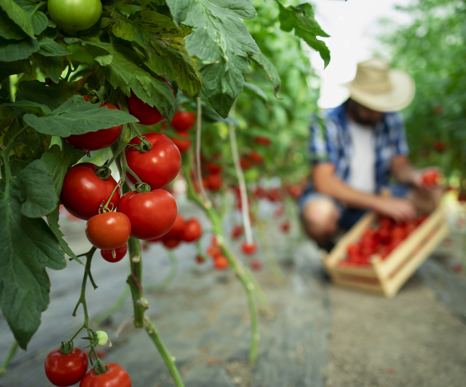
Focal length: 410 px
Q: What's the depth of the straw hat in this frame?
A: 171.8 cm
Q: Looking at this photo, what's the depth of the wooden crate?
A: 138.7 cm
Q: Which object lies further away from the lens, the red tomato at x=86, y=191 or the spot at pixel x=375, y=294?
A: The spot at pixel x=375, y=294
